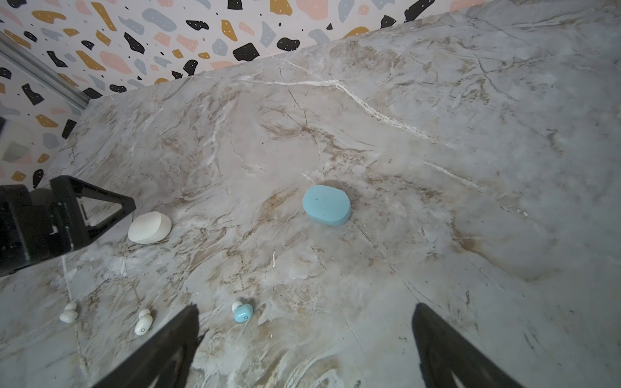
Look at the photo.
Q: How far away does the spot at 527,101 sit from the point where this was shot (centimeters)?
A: 26.8 centimeters
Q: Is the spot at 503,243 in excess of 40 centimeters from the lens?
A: No
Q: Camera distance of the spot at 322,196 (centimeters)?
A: 26.2 centimeters
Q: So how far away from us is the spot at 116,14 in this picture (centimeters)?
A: 43.0 centimeters
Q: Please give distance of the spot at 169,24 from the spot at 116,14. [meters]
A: 0.100 meters
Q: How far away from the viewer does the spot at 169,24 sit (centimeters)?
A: 44.0 centimeters
